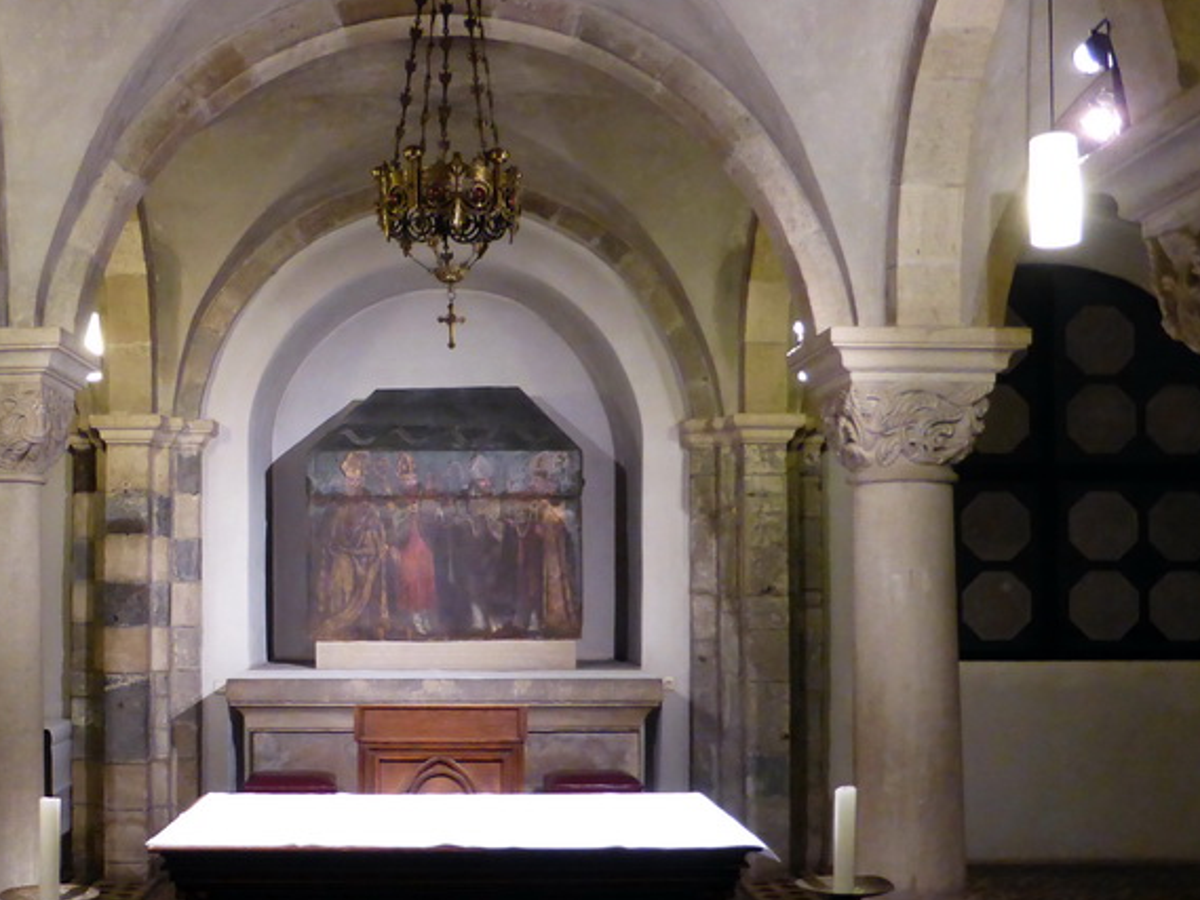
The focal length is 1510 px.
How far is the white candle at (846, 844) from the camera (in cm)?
393.9
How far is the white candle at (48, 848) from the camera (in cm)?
387.3
